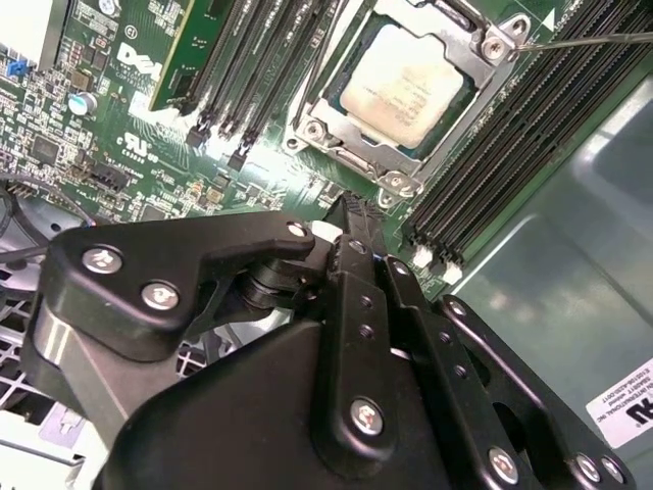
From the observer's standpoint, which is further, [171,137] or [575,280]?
[171,137]

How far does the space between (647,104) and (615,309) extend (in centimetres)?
9.9

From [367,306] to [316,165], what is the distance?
0.120 m

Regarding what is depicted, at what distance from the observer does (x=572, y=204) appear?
0.606 ft

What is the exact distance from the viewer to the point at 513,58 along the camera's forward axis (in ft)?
0.563

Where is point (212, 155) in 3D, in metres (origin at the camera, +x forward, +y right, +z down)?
(0.198, -0.055, -0.043)

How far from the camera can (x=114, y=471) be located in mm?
48

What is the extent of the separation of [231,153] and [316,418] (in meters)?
0.157

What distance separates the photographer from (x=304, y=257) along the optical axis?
0.371ft

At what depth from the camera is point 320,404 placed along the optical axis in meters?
0.065

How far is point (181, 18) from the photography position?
167 millimetres

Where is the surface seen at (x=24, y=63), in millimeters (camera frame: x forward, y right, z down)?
(171, -128, -77)

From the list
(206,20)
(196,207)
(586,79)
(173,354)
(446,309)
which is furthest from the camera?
(196,207)

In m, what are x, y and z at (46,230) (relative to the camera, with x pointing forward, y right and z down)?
(0.230, -0.160, -0.007)

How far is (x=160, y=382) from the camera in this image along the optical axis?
0.066 m

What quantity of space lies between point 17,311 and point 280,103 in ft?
0.616

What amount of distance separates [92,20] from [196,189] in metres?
0.083

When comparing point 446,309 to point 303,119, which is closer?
point 446,309

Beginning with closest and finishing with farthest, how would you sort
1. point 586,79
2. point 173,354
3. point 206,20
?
point 173,354, point 206,20, point 586,79

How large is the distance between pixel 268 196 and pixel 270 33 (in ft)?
0.249

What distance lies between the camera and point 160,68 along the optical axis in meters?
0.177

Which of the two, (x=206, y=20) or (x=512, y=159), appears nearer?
(x=206, y=20)

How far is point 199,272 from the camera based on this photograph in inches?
3.15
